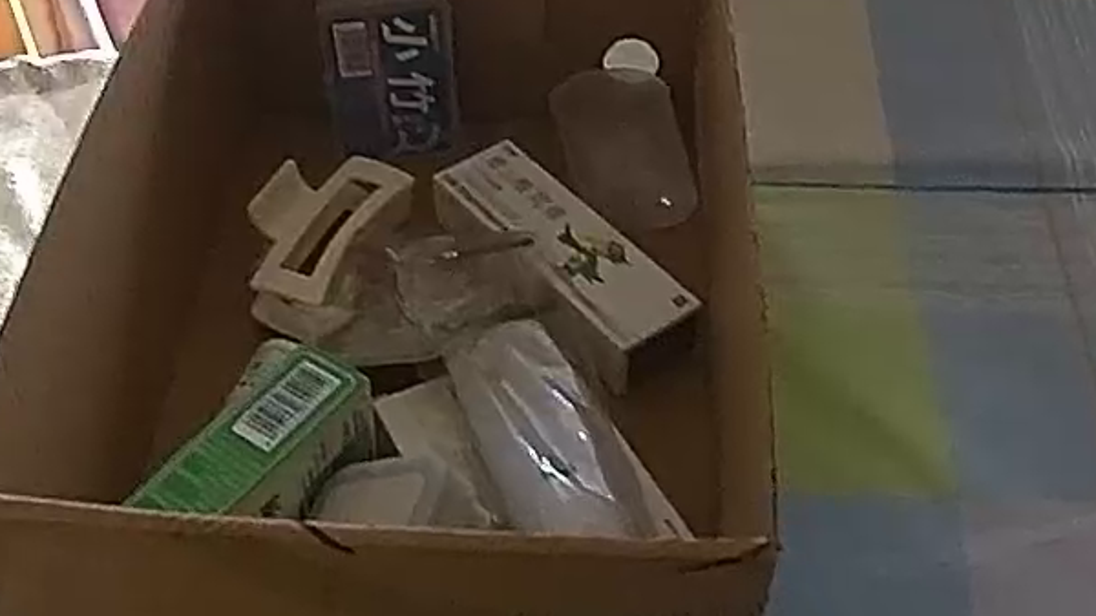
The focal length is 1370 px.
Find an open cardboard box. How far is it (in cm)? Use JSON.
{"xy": [362, 613], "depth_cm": 34.0}
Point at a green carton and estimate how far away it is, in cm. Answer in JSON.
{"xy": [252, 430], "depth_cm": 43.7}
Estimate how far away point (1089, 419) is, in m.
0.469
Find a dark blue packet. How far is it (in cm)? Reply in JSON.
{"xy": [391, 63], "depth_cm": 57.3}
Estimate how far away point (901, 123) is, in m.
0.601
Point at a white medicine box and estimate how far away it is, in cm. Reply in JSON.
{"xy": [559, 245], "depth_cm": 52.7}
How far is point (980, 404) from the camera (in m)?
0.483
